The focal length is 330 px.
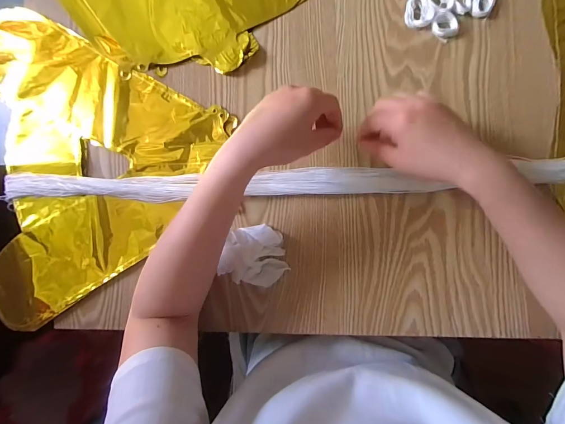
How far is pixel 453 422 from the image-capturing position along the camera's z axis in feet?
0.850

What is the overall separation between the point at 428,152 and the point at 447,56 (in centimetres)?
17.4

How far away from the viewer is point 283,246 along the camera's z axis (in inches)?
15.50

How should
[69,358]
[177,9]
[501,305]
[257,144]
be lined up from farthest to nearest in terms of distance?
[69,358]
[177,9]
[501,305]
[257,144]

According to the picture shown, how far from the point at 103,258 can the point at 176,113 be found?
0.205 m

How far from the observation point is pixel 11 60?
446 millimetres

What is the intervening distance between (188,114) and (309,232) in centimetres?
20.7

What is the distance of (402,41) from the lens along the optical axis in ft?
1.267

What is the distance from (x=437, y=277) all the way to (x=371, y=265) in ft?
0.247

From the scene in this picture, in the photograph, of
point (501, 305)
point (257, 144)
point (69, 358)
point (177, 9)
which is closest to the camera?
point (257, 144)

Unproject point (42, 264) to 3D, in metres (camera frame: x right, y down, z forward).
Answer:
(-0.316, 0.069, 0.431)

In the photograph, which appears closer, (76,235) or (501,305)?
(501,305)

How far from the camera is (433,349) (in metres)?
0.488

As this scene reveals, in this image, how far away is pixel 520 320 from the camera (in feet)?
1.211

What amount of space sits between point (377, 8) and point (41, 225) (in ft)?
1.637

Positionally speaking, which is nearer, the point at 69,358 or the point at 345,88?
the point at 345,88

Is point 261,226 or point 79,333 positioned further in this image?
point 79,333

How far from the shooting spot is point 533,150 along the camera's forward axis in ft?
1.214

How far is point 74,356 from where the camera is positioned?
1027mm

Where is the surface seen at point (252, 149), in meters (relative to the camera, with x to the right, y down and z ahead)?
(-0.025, -0.053, 0.277)

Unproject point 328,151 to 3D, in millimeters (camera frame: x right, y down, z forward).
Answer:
(55, -73, 392)

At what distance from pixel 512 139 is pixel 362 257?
8.54 inches

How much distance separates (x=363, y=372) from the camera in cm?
31.2
